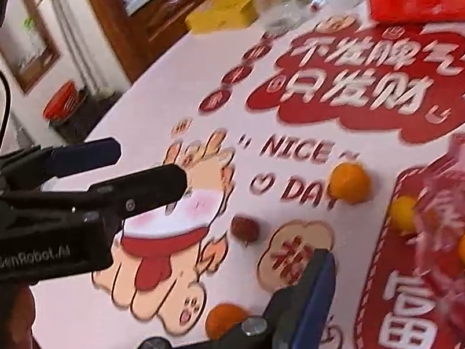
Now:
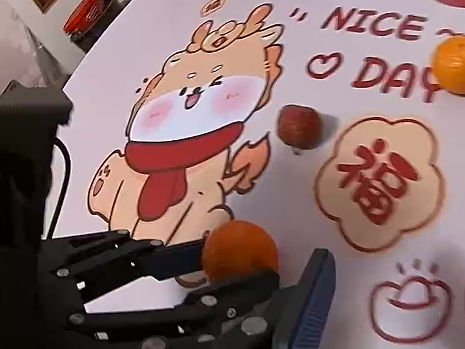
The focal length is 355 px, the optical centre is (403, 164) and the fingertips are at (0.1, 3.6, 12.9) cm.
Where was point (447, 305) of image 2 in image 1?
[340, 341]
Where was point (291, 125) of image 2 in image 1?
[240, 228]
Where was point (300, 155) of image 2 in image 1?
[247, 248]
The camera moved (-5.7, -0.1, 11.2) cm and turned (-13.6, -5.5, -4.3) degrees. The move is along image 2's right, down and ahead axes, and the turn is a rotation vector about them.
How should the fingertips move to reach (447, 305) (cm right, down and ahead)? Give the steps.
Same point in image 1: (340, 341)
Lens distortion: too large to triangulate
Depth by eye ≈ 17.7 cm
Right of the camera ≈ 2.4 cm
Down from the camera ≈ 7.4 cm
From the fingertips = (right, down, depth) - fingertips = (2.4, 7.4, 17.7) - (0.1, 3.6, 12.9) = (2.3, 3.8, 4.8) cm
Between the fingers? no
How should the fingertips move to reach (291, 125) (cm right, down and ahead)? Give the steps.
Same point in image 1: (240, 228)
Lens distortion: too large to triangulate
Depth by eye ≈ 21.9 cm
Right of the camera ≈ -7.2 cm
Down from the camera ≈ -2.5 cm
From the fingertips = (right, down, depth) - fingertips = (-7.2, -2.5, 21.9) - (0.1, 3.6, 12.9) = (-7.3, -6.1, 9.0) cm
Between the fingers? no
